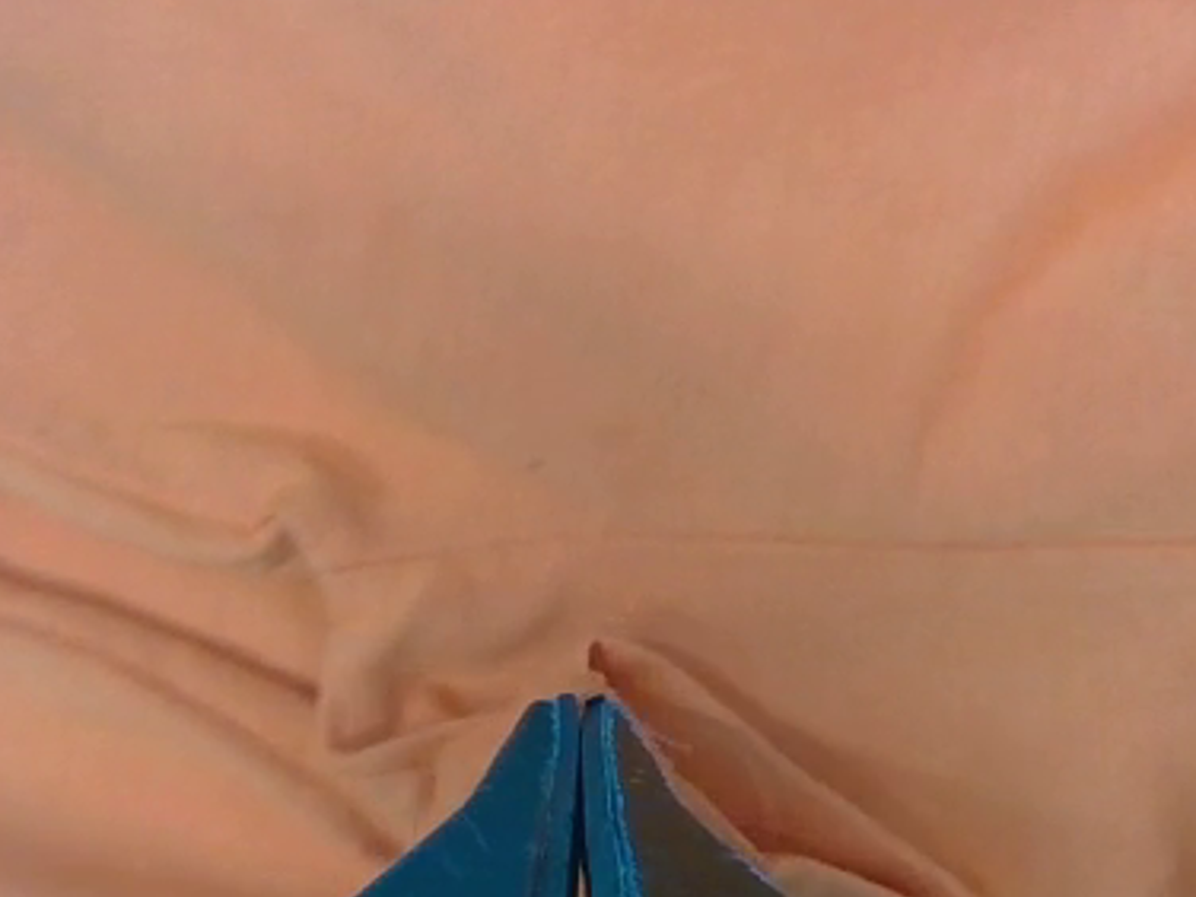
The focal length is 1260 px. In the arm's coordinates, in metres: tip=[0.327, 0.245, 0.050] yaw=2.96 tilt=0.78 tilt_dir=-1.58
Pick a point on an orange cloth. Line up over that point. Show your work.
Orange cloth: at (217, 303)
Where the gripper would land: (609, 698)
Gap right in the picture ~ -0.059 m
Gap up in the picture ~ 0.055 m
Picture right, in the arm's axes = (cos(yaw), sin(yaw)) = (cos(2.96), sin(2.96)) = (-0.984, 0.181)
Picture up, in the arm's axes = (-sin(yaw), cos(yaw)) = (-0.181, -0.984)
Move = gap right * picture right + gap up * picture up = -0.059 * (-0.984, 0.181) + 0.055 * (-0.181, -0.984) = (0.048, -0.065) m
Goal = tip + move = (0.327, 0.245) + (0.048, -0.065) = (0.375, 0.180) m
Length of the move = sqrt(0.048**2 + (-0.065)**2) = 0.081 m
Lined up before moving (within 0.02 m)? 0.081 >= 0.02, so no
